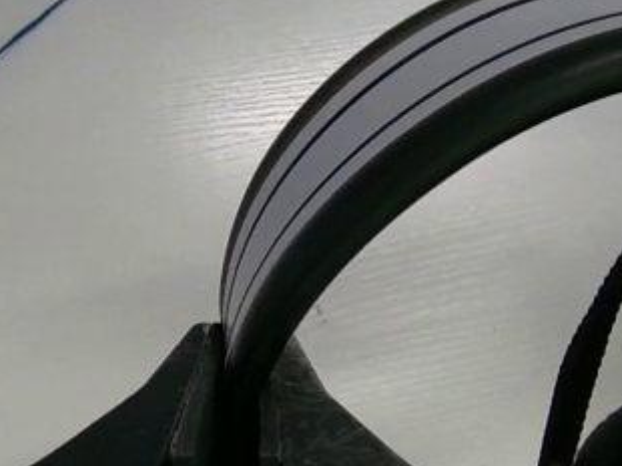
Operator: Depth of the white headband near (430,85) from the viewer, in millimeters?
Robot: 113 mm.
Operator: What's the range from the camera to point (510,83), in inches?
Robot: 4.0 in.
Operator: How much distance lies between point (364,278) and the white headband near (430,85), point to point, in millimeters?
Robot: 293 mm.
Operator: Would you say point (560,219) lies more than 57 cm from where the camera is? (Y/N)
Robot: N.
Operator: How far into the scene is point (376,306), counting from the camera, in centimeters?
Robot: 40.2 cm.
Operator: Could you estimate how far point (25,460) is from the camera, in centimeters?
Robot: 36.2 cm.
